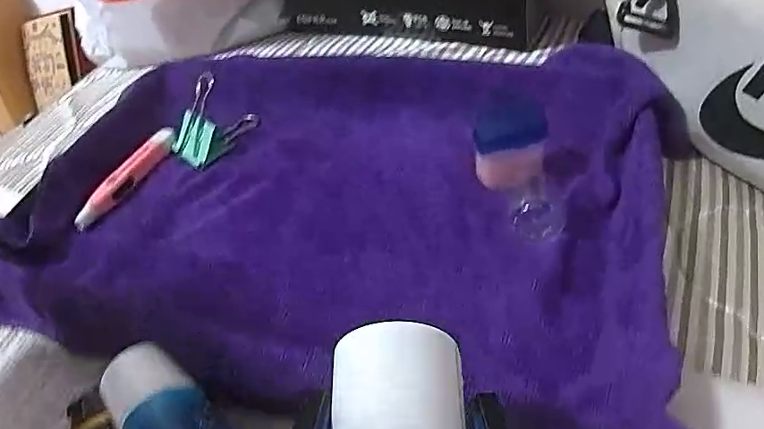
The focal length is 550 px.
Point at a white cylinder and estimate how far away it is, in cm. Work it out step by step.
Location: (397, 388)
Edges: (332, 412), (464, 412)
Size in the image = 464 - 332 = 132 px
Actual size: about 2.7 cm
Depth = focal length * actual size / size in the image = 550 * 2.7 / 132 = 11.2 cm
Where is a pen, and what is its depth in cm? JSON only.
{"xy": [133, 171], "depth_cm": 30.7}
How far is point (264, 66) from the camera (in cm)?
33.6
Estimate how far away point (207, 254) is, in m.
0.259
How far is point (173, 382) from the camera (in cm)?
17.7
